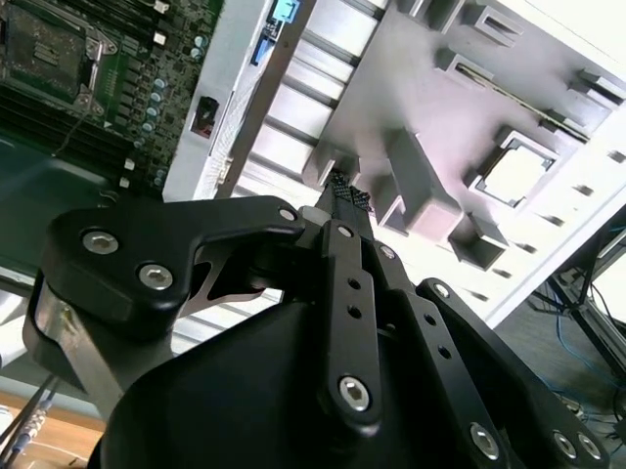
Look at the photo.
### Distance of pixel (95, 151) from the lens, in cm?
35.6

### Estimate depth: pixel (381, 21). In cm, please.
30.7

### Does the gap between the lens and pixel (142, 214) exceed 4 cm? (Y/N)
Y

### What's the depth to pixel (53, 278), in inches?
2.8

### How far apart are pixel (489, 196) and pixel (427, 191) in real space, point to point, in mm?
160

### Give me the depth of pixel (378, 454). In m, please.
0.063

